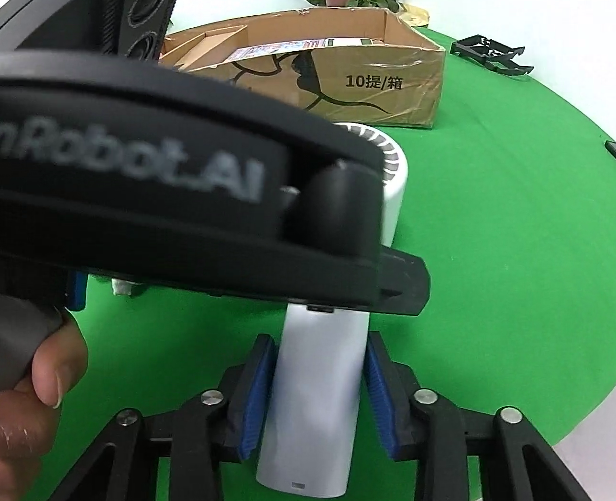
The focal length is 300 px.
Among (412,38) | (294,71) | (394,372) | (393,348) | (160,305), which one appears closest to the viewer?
(394,372)

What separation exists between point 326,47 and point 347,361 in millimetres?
201

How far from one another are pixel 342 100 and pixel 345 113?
12mm

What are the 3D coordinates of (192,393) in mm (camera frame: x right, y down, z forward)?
(-52, 63, 115)

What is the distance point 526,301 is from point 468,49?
0.520 m

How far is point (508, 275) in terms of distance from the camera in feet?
0.445

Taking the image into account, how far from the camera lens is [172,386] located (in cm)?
11.7

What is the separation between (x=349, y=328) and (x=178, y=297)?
9.6 centimetres

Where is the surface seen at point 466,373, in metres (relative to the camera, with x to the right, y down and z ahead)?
(0.070, 0.054, 0.109)

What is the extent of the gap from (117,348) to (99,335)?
0.064ft

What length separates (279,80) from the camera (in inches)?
7.81

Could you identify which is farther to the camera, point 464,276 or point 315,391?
point 464,276

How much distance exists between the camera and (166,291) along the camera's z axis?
0.149m

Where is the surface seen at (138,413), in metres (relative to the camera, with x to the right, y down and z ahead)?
(-0.048, 0.045, 0.063)

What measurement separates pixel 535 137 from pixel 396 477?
0.328m

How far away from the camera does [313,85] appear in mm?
202

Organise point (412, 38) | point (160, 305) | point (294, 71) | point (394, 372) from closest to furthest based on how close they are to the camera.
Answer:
point (394, 372) → point (160, 305) → point (294, 71) → point (412, 38)

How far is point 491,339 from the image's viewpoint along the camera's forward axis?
11.6cm

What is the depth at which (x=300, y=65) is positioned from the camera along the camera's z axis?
0.188 metres

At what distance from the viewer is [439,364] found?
0.114 m

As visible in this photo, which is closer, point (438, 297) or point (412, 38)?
point (438, 297)

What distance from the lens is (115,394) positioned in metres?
0.113
